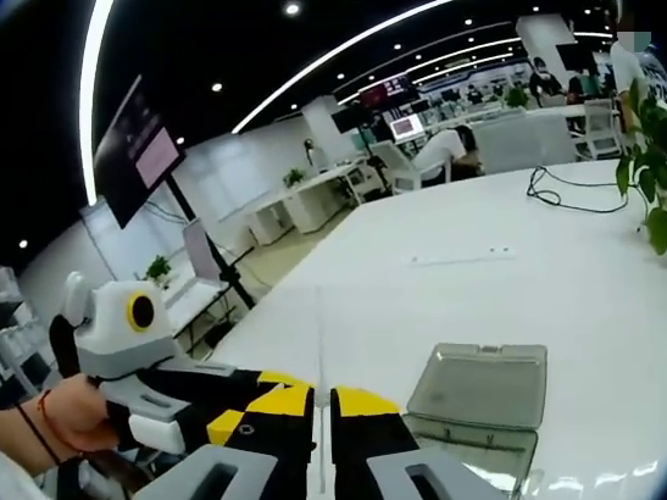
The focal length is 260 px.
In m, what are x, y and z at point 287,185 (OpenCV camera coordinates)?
(-0.836, -1.182, 4.579)

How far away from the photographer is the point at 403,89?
222.5 cm

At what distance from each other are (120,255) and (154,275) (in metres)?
1.998

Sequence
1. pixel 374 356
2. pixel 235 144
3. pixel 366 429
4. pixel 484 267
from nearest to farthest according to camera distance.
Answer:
pixel 366 429, pixel 374 356, pixel 484 267, pixel 235 144

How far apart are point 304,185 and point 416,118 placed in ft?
6.988

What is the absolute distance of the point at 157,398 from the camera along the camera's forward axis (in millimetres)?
101

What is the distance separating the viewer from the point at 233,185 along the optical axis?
5095mm

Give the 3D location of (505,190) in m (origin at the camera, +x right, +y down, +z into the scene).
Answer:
(0.571, -0.207, 0.705)

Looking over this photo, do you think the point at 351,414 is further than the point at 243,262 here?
No

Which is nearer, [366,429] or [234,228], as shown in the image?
[366,429]

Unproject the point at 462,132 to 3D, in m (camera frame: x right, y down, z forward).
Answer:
(1.129, -1.045, 1.887)

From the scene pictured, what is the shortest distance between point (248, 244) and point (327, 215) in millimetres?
1982

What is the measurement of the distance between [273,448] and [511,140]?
1.209m

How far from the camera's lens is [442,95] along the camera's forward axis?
5207 mm

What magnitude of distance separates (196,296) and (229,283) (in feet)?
0.485

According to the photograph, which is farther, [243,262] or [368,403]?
[243,262]

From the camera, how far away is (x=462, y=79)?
4710 mm

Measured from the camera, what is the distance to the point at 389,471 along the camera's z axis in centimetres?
4.9

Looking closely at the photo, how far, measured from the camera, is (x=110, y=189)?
77.9 centimetres

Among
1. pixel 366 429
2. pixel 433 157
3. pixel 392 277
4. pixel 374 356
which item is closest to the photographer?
pixel 366 429

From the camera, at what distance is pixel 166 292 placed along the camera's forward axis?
2.036 metres

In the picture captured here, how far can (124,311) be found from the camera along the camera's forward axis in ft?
0.404

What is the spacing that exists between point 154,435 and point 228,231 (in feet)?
17.328
